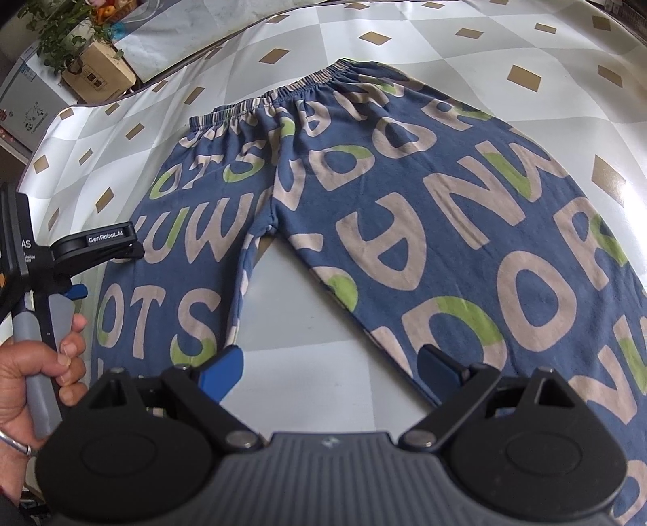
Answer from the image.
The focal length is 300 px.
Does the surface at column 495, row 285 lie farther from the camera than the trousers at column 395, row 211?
no
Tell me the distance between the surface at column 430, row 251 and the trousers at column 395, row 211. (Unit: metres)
about 0.041 m
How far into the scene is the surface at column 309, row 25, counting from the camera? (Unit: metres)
about 0.413 m
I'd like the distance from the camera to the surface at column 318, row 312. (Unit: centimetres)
about 21.4 cm
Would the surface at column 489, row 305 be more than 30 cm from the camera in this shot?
no
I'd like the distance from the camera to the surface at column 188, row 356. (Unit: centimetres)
about 23.0 cm
